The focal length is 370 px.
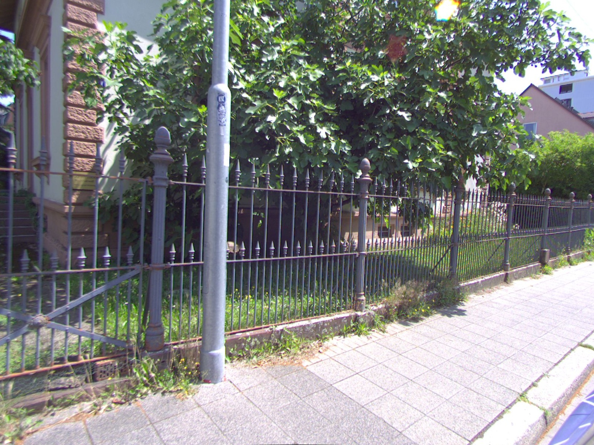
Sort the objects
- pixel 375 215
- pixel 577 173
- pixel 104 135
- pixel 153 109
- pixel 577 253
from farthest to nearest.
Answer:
pixel 577 173 > pixel 577 253 > pixel 375 215 > pixel 104 135 > pixel 153 109

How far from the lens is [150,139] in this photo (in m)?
6.17

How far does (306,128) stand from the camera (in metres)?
4.25

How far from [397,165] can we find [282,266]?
7.64ft

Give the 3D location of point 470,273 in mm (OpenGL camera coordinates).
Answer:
(2716, -771, -5760)

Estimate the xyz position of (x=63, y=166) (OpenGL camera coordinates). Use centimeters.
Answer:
(-139, 32, -219)

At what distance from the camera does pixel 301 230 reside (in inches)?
258

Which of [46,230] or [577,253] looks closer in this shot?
[46,230]

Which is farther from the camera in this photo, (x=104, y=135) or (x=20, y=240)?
(x=20, y=240)

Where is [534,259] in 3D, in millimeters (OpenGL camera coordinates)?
(4962, -744, -7704)

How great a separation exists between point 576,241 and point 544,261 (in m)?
3.12

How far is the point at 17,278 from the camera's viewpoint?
485cm

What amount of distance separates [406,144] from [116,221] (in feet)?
14.0

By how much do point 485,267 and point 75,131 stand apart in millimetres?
6728

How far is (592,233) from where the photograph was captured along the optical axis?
10416 millimetres

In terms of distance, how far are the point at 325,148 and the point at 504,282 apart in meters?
4.22

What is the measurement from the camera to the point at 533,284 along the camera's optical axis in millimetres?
6297

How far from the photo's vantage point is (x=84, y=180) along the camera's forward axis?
5590 millimetres

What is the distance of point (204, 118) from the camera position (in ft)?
13.1

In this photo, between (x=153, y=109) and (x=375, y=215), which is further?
(x=375, y=215)

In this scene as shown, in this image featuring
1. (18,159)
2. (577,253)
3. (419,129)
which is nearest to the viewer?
(18,159)

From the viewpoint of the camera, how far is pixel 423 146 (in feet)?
14.9

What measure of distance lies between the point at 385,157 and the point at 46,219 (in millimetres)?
3806
